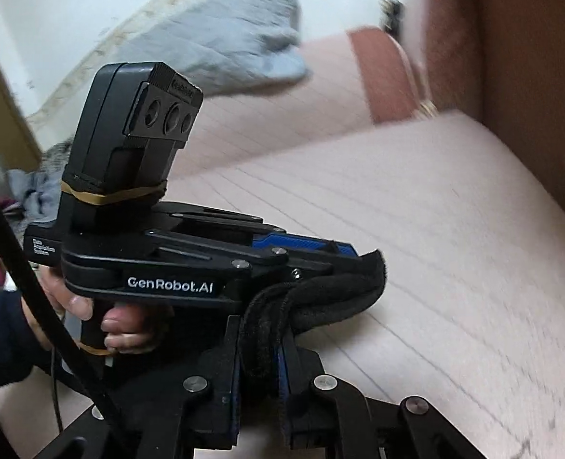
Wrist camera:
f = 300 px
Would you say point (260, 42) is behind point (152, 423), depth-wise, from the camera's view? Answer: Yes
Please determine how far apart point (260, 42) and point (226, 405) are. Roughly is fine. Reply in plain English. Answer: Approximately 27 inches.
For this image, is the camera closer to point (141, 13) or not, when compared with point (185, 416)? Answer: No
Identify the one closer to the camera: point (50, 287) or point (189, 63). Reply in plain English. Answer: That would be point (50, 287).
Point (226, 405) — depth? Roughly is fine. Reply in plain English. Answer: Somewhere near 3 inches.
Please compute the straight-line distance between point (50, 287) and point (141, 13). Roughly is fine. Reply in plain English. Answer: Somewhere around 46 inches.
